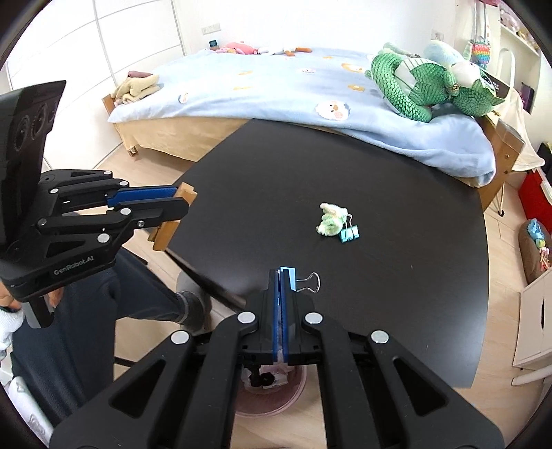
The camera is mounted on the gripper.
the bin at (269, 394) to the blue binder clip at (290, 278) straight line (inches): 19
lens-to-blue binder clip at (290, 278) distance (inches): 5
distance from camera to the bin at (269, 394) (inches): 16
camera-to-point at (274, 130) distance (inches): 18
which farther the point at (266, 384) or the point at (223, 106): point at (223, 106)
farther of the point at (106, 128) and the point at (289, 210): point at (106, 128)
